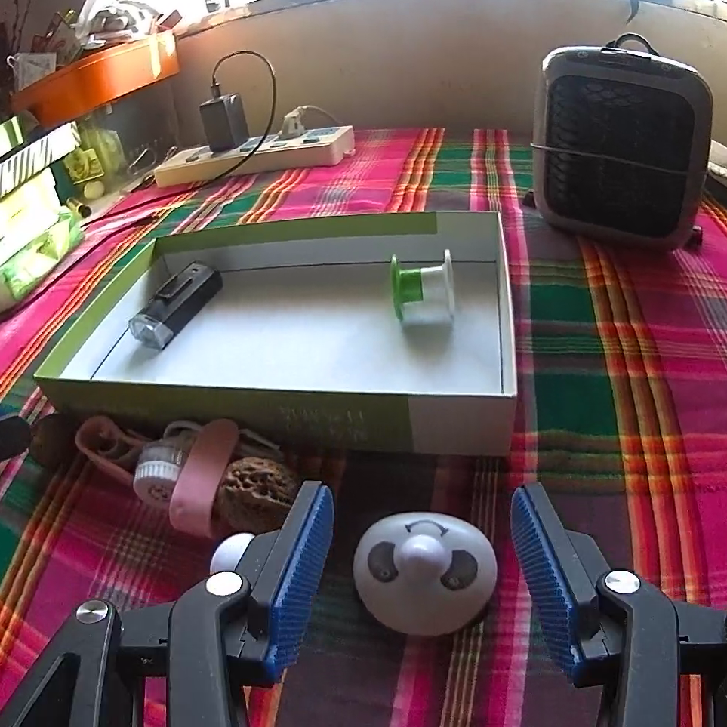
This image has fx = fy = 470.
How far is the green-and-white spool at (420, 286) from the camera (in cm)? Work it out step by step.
Actual size ≈ 3.1 cm
Opposite edges: (391, 288), (453, 284)
Size in pixels = sqrt((453 - 391)^2 + (288 - 284)^2) = 62 px
Distance = focal length * actual size / size in pixels = 470 * 3.1 / 62 = 23.5 cm
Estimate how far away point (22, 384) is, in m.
0.24
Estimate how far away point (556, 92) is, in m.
0.24
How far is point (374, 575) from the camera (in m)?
0.13
